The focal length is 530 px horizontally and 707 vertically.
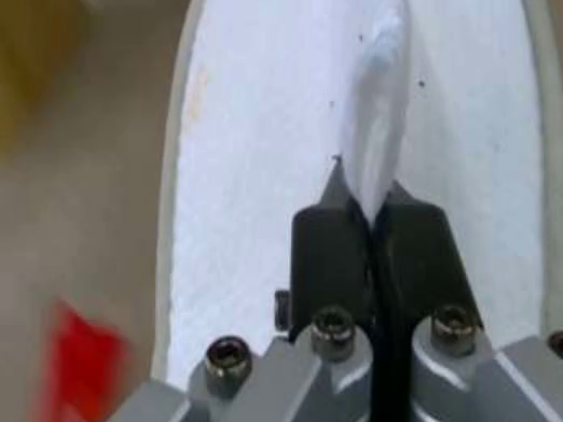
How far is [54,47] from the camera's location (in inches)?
33.96

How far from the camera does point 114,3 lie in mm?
916

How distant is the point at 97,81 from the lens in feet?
2.439

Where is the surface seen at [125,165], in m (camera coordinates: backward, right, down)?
(-0.595, -0.175, -0.039)

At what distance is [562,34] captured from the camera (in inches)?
20.56

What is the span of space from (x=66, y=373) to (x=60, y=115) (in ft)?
1.290

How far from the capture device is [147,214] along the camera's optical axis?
0.531 m

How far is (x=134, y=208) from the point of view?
540mm

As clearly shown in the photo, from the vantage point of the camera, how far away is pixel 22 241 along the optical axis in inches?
22.02

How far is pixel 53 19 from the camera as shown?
89.8cm

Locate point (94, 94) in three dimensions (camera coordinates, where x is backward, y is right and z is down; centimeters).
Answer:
(-72.3, -25.5, -12.1)

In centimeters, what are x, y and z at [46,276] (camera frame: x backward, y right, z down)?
(-51.4, -22.6, 4.7)

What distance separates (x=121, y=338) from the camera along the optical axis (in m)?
0.437
